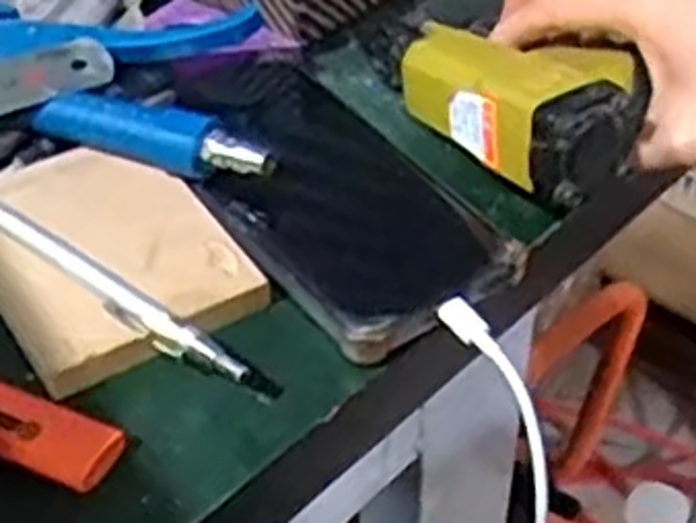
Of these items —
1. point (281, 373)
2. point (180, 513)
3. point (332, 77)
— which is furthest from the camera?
point (332, 77)

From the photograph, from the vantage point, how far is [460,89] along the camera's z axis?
17.70 inches

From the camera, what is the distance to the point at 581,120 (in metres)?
0.409

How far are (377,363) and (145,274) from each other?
0.089m

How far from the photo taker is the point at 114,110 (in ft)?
1.508

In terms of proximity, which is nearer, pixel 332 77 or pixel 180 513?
pixel 180 513

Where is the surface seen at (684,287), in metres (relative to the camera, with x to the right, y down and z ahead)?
(0.408, 0.032, 1.399)

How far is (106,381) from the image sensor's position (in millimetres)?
394

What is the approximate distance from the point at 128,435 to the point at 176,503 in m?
0.027

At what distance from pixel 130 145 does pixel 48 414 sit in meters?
0.122

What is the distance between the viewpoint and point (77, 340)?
15.83 inches

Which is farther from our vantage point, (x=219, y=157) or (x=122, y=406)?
(x=219, y=157)

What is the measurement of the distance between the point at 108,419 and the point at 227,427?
37 mm

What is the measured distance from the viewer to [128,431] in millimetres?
380

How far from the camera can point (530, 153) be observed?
42.3 cm

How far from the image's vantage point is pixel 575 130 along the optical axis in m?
0.410

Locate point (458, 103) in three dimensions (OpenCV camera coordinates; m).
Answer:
(0.043, -0.061, 0.451)

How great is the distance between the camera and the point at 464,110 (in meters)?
0.450

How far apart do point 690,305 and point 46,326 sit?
1.113m

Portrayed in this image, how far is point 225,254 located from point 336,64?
14.5cm

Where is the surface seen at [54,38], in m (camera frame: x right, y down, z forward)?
(-0.118, -0.090, 0.487)

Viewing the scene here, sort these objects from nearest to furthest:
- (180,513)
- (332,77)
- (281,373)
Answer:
1. (180,513)
2. (281,373)
3. (332,77)
